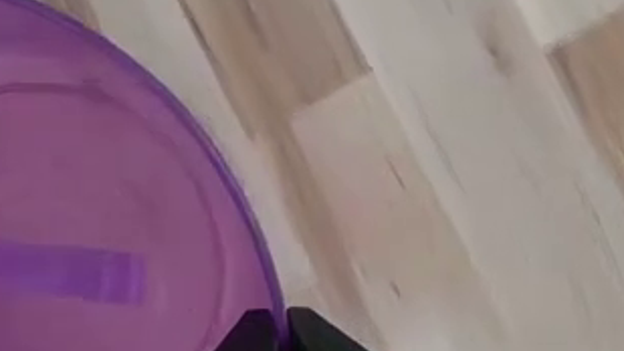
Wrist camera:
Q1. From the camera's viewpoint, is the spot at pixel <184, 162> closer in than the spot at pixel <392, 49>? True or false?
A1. True.

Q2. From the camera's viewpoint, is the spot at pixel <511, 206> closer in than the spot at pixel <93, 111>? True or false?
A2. False.

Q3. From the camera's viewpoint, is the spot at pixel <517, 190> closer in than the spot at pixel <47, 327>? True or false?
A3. False.

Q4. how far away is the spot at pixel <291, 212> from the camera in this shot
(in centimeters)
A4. Somewhere near 21.0 centimeters.

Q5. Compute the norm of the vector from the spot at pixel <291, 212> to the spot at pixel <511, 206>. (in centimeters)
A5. approx 6.6 centimeters

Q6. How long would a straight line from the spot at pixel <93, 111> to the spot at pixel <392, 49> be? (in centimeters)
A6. approx 10.7 centimeters

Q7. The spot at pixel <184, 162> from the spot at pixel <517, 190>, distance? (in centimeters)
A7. Looks like 11.2 centimeters.

